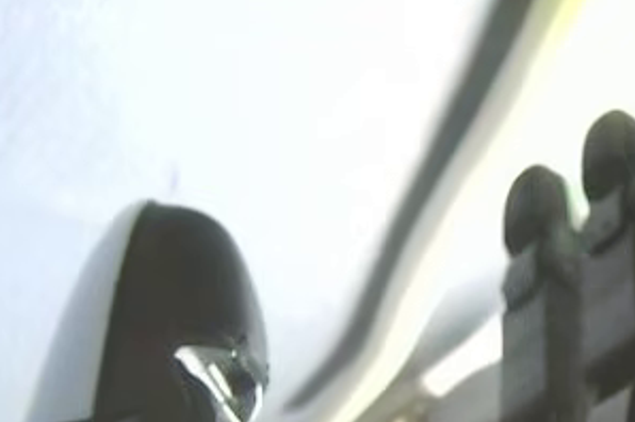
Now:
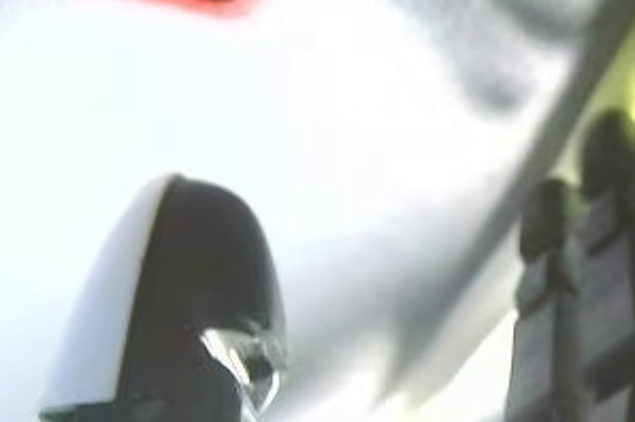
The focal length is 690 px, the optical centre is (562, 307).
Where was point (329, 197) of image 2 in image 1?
[226, 73]
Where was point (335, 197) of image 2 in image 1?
[234, 74]
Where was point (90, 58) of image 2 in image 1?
out of view
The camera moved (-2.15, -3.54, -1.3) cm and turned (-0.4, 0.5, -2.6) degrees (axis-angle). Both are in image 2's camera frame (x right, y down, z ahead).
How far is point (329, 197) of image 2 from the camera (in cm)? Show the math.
Same point in image 1: (226, 73)
Lens distortion: small
Corrected for the turn = (226, 73) rotated by (0.4, -0.5, 2.6) degrees = (229, 51)
Shift in y = 51 - 197 = -146 px
Pixels from centre = 51 - 307 = -256 px
Depth = (focal length · move down - pixels from centre · move ahead) / shift = (690 · (-3.54) - (-256) · (-1.3)) / (-146) = (-2442.6 - 332.8) / (-146) = -2775.4 / (-146) = 19.0 cm
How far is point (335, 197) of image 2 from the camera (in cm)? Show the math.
Same point in image 1: (234, 74)
Lens distortion: small
Corrected for the turn = (234, 74) rotated by (0.4, -0.5, 2.6) degrees = (237, 53)
Shift in y = 53 - 197 = -144 px
Pixels from centre = 53 - 307 = -254 px
Depth = (focal length · move down - pixels from centre · move ahead) / shift = (690 · (-3.54) - (-254) · (-1.3)) / (-144) = (-2442.6 - 330.2) / (-144) = -2772.8 / (-144) = 19.3 cm
